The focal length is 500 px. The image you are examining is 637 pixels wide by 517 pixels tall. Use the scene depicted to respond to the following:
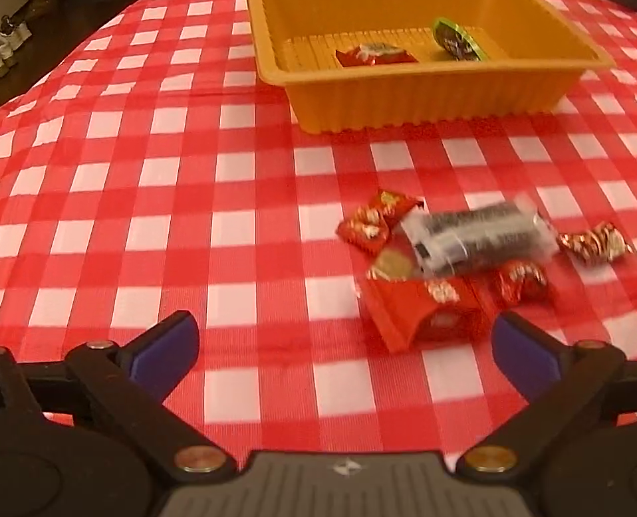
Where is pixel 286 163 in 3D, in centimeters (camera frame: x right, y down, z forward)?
(-2.2, -6.6, 34.2)

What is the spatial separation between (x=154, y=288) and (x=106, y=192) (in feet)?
0.312

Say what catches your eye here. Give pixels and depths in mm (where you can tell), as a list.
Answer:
- green packet (456, 38): 394 mm
- red pouch (426, 315): 237 mm
- red wrapper (376, 54)
- orange tray (426, 94): 331 mm

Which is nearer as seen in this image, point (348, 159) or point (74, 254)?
point (74, 254)

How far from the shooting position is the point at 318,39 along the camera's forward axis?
1.479 ft

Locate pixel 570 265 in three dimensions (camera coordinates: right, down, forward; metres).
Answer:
(0.156, 0.008, 0.282)

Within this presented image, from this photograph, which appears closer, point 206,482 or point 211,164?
point 206,482

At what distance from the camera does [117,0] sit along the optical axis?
7.606ft

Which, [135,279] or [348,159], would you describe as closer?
[135,279]

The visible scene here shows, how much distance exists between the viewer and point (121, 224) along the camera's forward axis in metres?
0.310

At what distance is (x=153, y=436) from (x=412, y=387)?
7.44 inches

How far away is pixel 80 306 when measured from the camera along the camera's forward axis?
270 millimetres

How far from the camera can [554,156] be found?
345 millimetres

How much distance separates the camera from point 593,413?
0.249 feet

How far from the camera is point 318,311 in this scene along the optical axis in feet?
0.885

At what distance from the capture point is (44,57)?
1960 millimetres

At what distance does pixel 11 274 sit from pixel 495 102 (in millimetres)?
371

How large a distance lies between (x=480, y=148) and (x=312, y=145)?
0.412 feet
